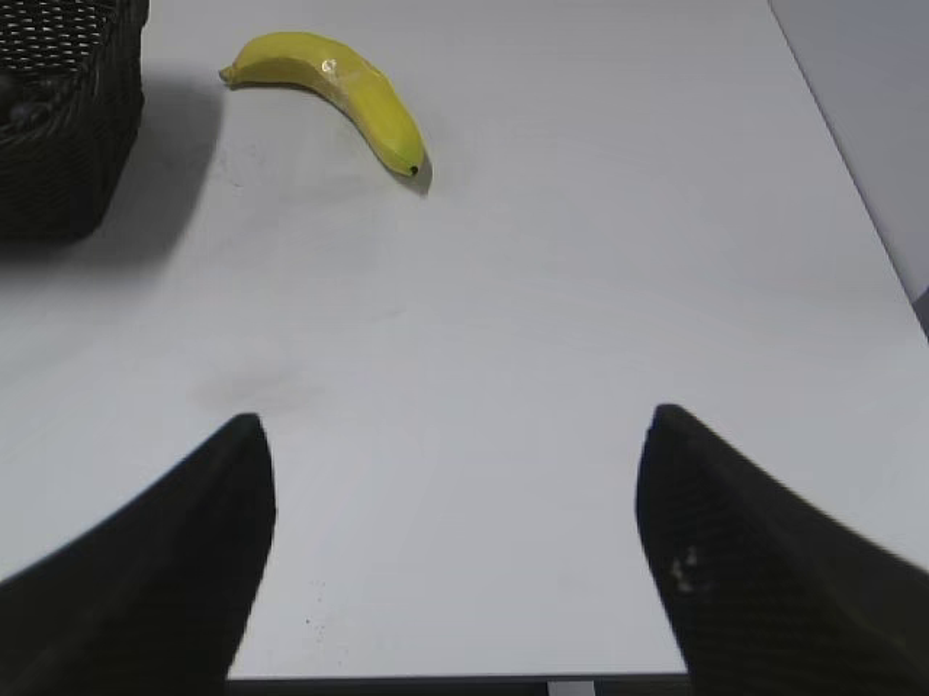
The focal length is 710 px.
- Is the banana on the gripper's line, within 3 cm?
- no
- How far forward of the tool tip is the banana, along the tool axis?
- 40.0 cm
